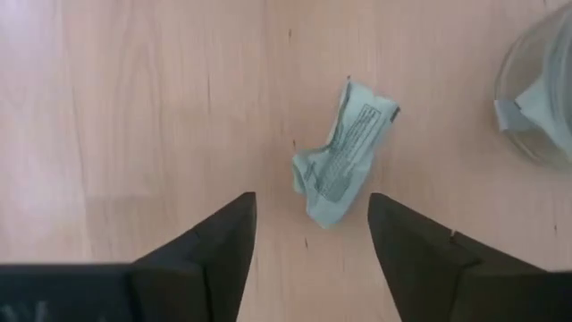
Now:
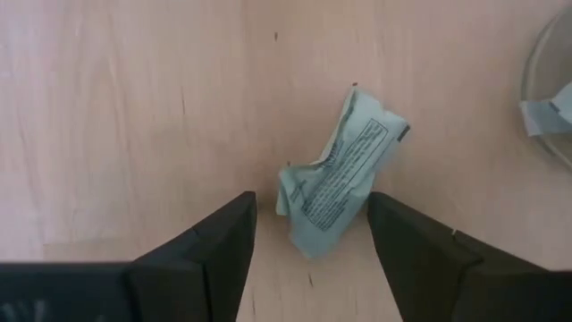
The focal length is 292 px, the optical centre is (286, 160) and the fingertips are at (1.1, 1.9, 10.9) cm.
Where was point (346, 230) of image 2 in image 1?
[353, 201]
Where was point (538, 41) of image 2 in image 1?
[512, 48]
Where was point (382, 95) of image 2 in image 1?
[376, 86]
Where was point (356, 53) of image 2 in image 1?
[355, 50]
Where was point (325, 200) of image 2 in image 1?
[334, 177]
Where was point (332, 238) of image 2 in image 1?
[342, 208]
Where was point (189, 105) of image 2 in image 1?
[213, 90]
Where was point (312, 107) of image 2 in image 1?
[317, 96]
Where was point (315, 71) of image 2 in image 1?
[321, 64]
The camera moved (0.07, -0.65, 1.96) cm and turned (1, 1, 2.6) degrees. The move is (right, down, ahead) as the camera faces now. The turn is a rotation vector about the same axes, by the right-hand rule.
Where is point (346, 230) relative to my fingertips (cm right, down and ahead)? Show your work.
Same point in image 1: (353, 201)
Lens distortion: small
Corrected for the turn = (353, 201) rotated by (-1, -1, -2.6) degrees = (350, 203)
Parallax in y = 203 − 230 = -27 px
Pixels from centre = 203 − 160 = 43 px
Depth = (focal length × move down − pixels from centre × move ahead) ÷ parallax = (292 × (-0.65) − 43 × 1.96) ÷ (-27) = (-189.8 − 84.28) ÷ (-27) = -274.08 ÷ (-27) = 10.2 cm
Right of the camera = (x − centre x) × depth ÷ focal length = (346 − 286) × 10.2 ÷ 292 = 2.1 cm
Down from the camera = (y − centre y) × depth ÷ focal length = (230 − 160) × 10.2 ÷ 292 = 2.4 cm
From the fingertips = (right, down, depth) − fingertips = (2.1, 2.4, 10.2) − (1.1, 1.9, 10.9) = (1.0, 0.5, -0.7) cm
If I closed now, would that point be between the fingertips? yes
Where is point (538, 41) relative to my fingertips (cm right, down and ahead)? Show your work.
Same point in image 1: (512, 48)
Lens distortion: small
Corrected for the turn = (512, 48) rotated by (-1, -1, -2.6) degrees = (497, 45)
Parallax in x = 497 − 538 = -41 px
Pixels from centre = 497 − 286 = 211 px
Depth = (focal length × move right − pixels from centre × move ahead) ÷ parallax = (292 × 0.07 − 211 × 1.96) ÷ (-41) = (20.44 − 413.56) ÷ (-41) = -393.12 ÷ (-41) = 9.6 cm
Right of the camera = (x − centre x) × depth ÷ focal length = (538 − 286) × 9.6 ÷ 292 = 8.3 cm
Down from the camera = (y − centre y) × depth ÷ focal length = (41 − 160) × 9.6 ÷ 292 = -3.9 cm
From the fingertips = (right, down, depth) − fingertips = (8.3, -3.9, 9.6) − (1.1, 1.9, 10.9) = (7.2, -5.8, -1.3) cm
If I closed now, would that point be between the fingertips? no
